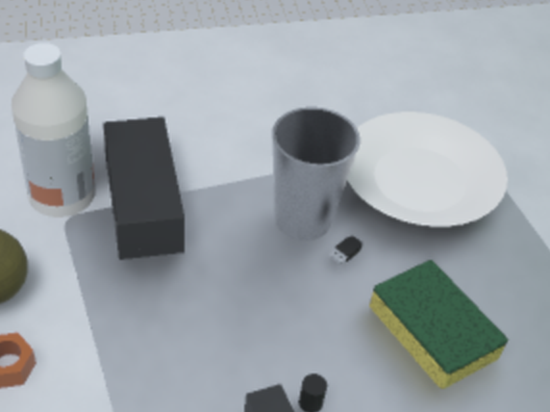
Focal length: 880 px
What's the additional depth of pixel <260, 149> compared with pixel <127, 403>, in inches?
Approximately 8.6 inches
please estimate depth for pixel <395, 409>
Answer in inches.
Approximately 27.6 inches
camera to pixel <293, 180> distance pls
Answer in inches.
Approximately 29.7 inches
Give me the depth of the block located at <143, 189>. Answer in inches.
Approximately 30.6 inches
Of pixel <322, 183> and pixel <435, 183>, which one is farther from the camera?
Pixel <435, 183>
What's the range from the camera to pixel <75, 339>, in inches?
Approximately 28.4 inches
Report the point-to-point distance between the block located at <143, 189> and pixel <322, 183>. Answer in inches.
Approximately 6.3 inches
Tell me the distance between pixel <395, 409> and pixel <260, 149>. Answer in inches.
Approximately 12.4 inches
